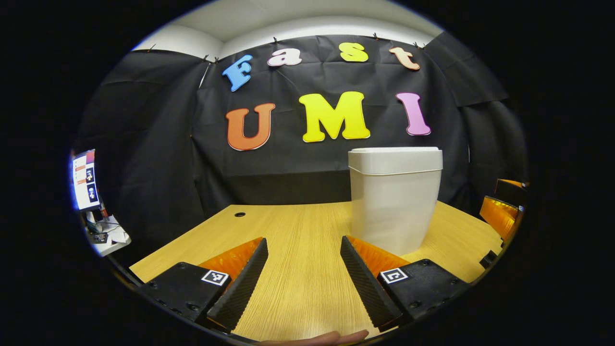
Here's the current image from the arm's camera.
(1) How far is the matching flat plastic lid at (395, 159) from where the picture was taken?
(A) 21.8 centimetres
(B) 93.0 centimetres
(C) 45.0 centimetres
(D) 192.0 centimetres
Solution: (A) 21.8 centimetres
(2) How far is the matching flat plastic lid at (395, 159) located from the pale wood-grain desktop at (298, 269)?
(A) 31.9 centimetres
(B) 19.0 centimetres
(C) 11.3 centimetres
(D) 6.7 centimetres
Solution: (A) 31.9 centimetres
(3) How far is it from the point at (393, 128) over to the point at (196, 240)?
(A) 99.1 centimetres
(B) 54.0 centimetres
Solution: (A) 99.1 centimetres
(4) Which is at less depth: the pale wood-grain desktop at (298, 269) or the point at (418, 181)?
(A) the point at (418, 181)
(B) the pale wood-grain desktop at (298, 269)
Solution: (A) the point at (418, 181)
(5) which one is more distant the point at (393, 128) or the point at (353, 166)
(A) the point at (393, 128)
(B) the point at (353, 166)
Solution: (A) the point at (393, 128)
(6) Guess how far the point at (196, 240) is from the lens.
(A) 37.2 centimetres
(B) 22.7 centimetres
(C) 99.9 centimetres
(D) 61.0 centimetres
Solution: (A) 37.2 centimetres
